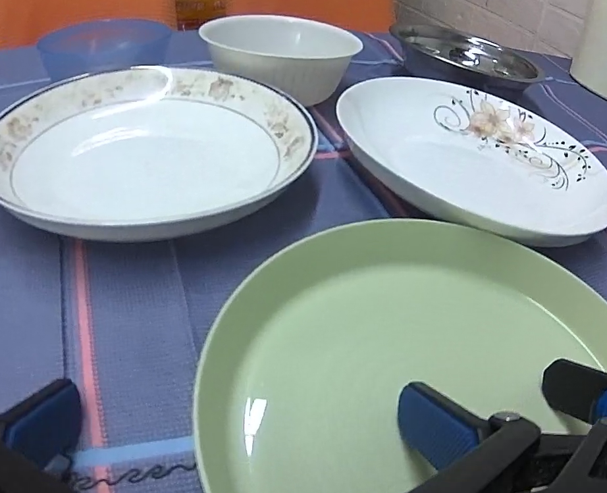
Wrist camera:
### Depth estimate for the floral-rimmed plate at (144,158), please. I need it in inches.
I'd estimate 10.0 inches.

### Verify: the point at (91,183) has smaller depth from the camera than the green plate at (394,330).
No

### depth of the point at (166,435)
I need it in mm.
Estimated at 137 millimeters.

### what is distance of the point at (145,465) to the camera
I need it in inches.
The point at (145,465) sits about 5.0 inches away.

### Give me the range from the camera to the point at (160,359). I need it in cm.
The depth is 15.9 centimeters.

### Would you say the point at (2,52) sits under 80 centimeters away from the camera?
Yes

